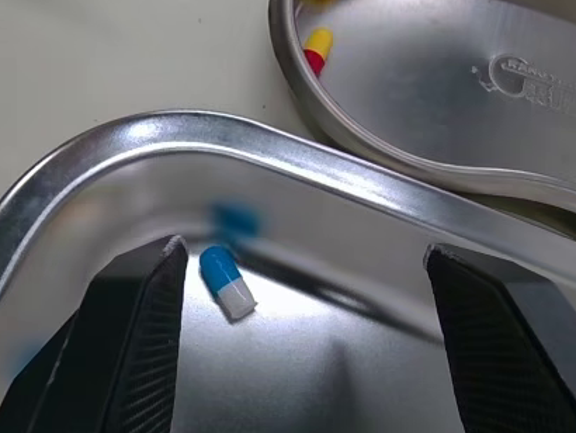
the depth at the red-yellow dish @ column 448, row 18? Close to 188 millimetres.
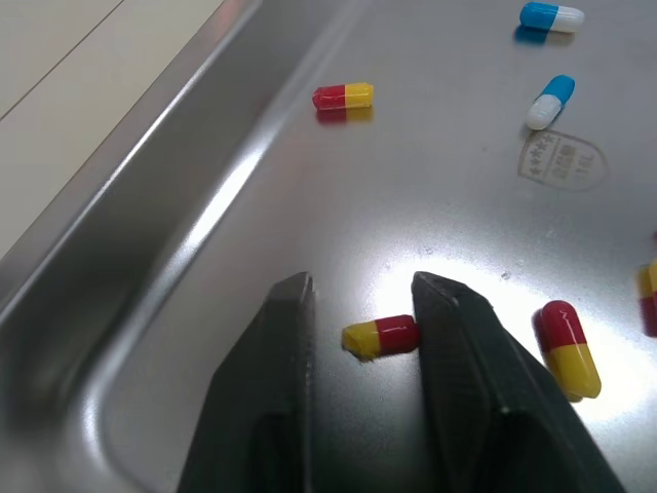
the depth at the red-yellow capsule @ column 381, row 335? Close to 98 millimetres.
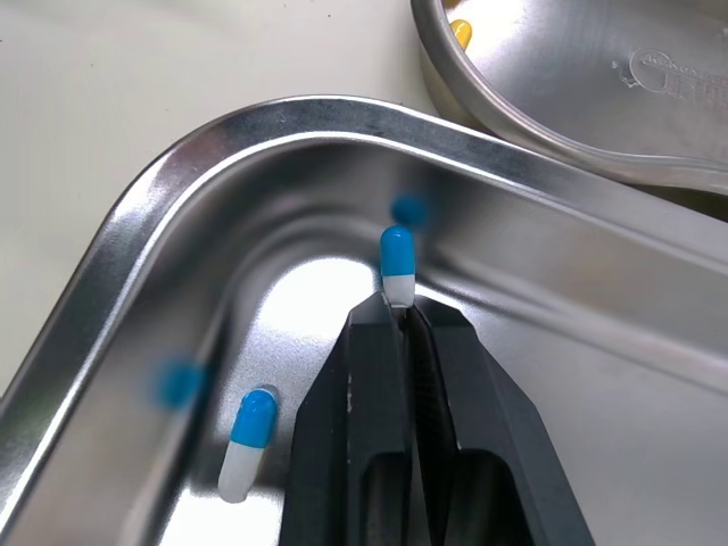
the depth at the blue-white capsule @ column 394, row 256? Close to 101 millimetres.
